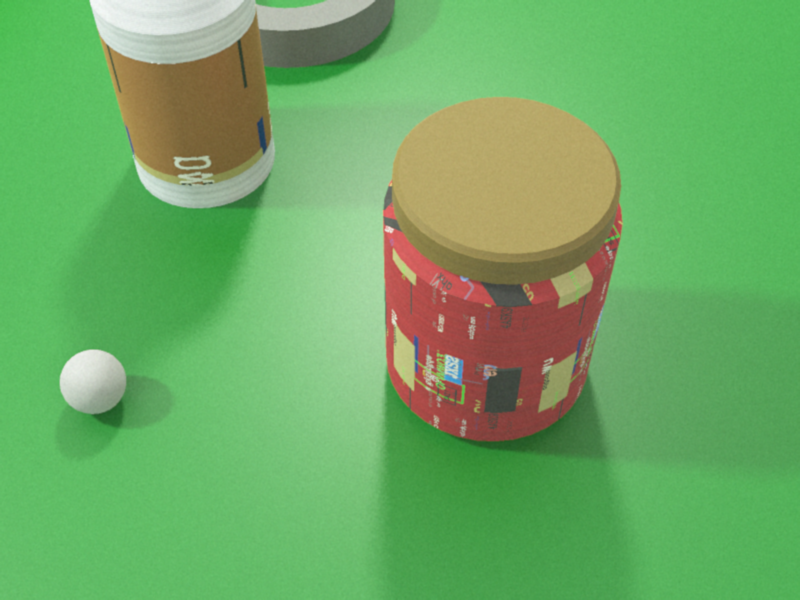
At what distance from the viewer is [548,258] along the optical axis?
1.099 ft

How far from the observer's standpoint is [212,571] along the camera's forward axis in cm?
38.9

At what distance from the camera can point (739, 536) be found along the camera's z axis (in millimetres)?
396

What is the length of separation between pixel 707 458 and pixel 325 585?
0.509 ft

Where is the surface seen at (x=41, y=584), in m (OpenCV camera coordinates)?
(-0.129, 0.103, 0.386)

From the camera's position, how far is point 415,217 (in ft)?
1.127

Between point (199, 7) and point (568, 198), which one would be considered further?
point (199, 7)

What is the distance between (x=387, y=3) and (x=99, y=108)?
0.160 meters

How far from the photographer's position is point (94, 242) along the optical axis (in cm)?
48.5

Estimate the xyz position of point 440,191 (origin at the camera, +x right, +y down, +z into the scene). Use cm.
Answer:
(1.3, -3.5, 35.0)

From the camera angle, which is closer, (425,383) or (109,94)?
(425,383)

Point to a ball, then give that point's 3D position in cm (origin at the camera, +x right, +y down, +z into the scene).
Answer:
(93, 381), at (-11.8, 3.1, 41.2)

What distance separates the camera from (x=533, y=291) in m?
0.346

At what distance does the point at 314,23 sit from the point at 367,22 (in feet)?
0.102

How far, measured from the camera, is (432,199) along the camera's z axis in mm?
347

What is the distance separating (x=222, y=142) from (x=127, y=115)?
0.043 m

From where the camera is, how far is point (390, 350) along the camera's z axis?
16.38 inches

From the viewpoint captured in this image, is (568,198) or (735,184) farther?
(735,184)
